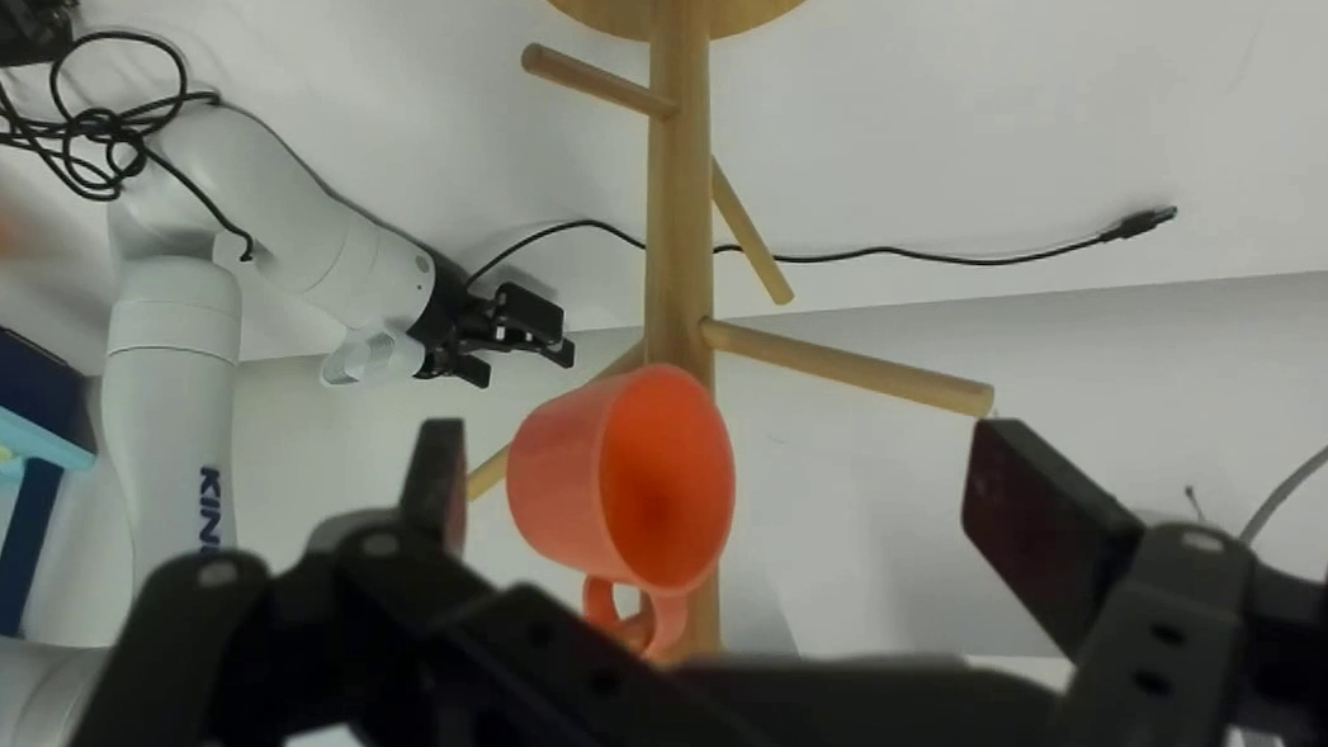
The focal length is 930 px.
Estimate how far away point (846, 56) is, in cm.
49.9
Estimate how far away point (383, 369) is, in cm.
64.9
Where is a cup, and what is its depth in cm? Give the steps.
Pixel: (604, 481)
Opposite edges: (560, 397), (707, 576)
Span in the image = √((707 - 560)² + (576 - 397)²) = 232 px
True span ≈ 6.2 cm
Distance = focal length × true span / span in the image = 930 × 6.2 / 232 = 24.9 cm
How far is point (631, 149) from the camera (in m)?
0.59
